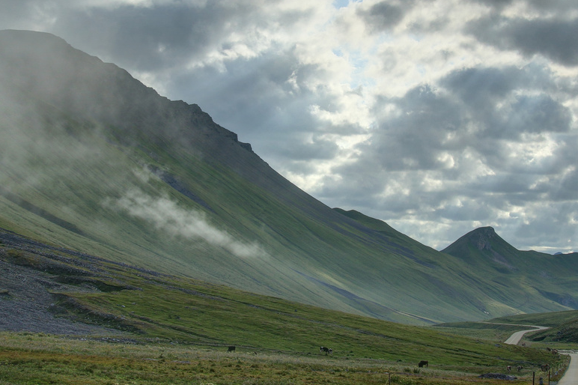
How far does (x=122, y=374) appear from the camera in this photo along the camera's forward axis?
4781cm

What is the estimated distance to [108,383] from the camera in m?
40.4

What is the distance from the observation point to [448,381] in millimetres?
66460

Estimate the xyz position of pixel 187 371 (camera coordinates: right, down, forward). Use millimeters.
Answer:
(-8102, 14698, 54602)

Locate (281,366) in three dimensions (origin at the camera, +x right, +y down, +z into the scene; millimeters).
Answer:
(-621, 18443, 69767)

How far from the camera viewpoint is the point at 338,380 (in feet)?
188

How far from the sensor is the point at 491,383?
71.1m

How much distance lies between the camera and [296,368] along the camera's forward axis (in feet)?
223

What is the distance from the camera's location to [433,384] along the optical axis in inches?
2366

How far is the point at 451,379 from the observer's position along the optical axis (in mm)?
71529

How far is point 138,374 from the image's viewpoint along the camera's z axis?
49.0 m

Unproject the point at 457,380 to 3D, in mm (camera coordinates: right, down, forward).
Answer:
(18228, 20348, 69752)
